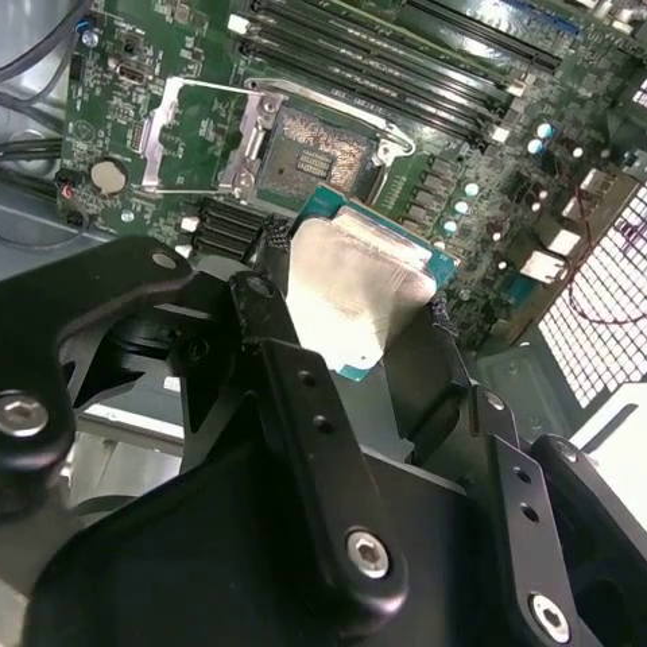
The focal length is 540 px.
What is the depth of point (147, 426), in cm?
23.6
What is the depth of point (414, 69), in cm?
28.3
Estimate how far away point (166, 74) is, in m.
0.290
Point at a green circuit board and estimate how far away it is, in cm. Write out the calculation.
Pixel: (467, 77)
Endpoints: (98, 42), (571, 194)
Size in the image = √((571 - 98)² + (194 - 42)²) = 497 px
True size ≈ 27.8 cm
Depth = focal length · true size / size in the image = 540 · 27.8 / 497 = 30.2 cm
